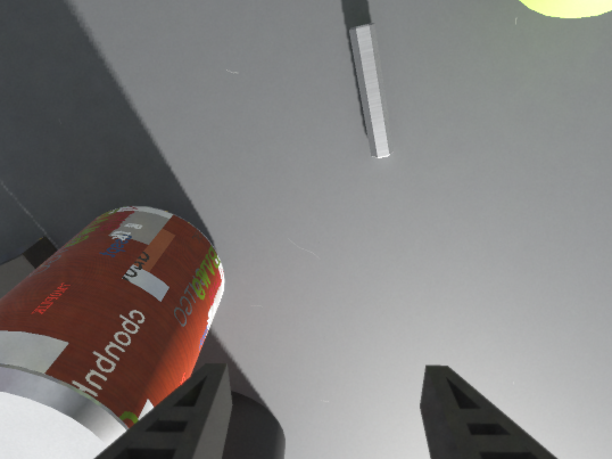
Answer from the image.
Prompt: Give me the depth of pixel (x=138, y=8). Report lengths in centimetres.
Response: around 16.7 cm

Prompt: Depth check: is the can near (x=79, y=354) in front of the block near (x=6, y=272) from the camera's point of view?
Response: yes

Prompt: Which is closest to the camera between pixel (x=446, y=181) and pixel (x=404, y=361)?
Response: pixel (x=446, y=181)

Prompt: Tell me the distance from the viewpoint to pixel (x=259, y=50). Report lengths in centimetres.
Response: around 17.1 cm

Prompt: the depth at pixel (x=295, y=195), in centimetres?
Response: around 19.8 cm

